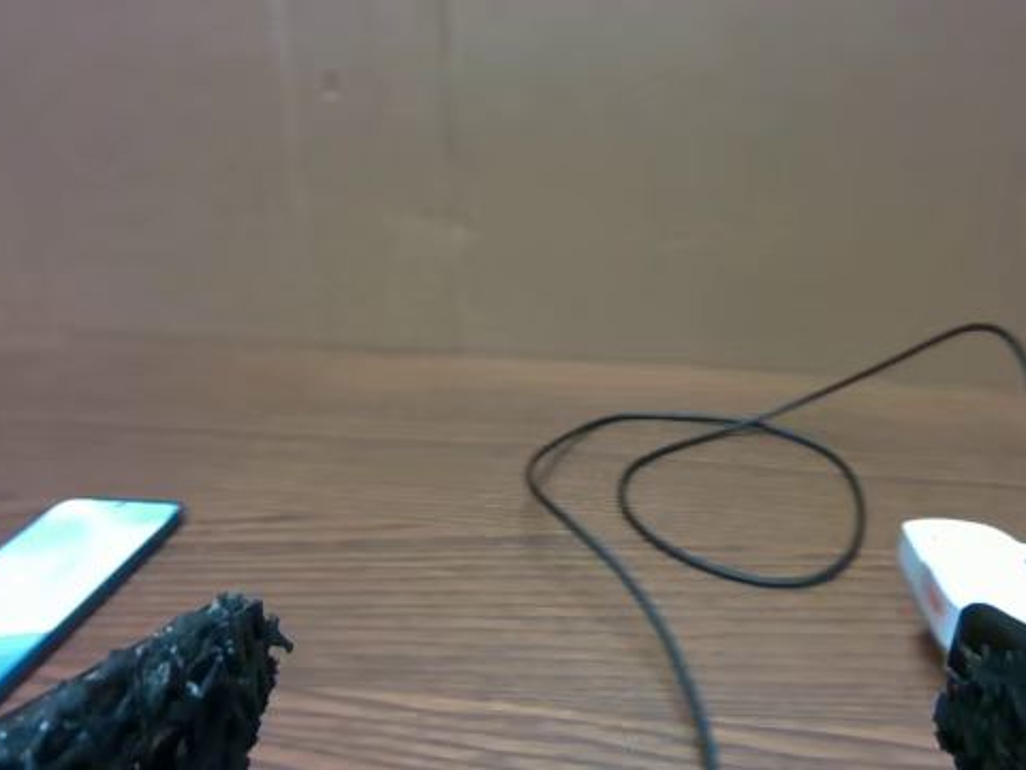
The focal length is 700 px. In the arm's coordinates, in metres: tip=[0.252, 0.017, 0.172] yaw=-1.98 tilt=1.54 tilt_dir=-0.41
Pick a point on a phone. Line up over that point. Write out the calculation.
Phone: at (11, 608)
Where the gripper would land: below the picture
Offset right in the picture ≈ -0.284 m
Offset up in the picture ≈ 0.174 m
Picture right, in the arm's axes = (cos(yaw), sin(yaw)) = (cos(-1.98), sin(-1.98)) = (-0.398, -0.917)
Picture up, in the arm's axes = (-sin(yaw), cos(yaw)) = (0.917, -0.398)
Move = offset right × picture right + offset up × picture up = -0.284 × (-0.398, -0.917) + 0.174 × (0.917, -0.398) = (0.273, 0.191) m
Goal = tip + move = (0.252, 0.017) + (0.273, 0.191) = (0.525, 0.208) m
Distance to move = √(0.273² + 0.191²) = 0.333 m
Already lined up (within 0.02 m)? 0.333 ≥ 0.02, so no
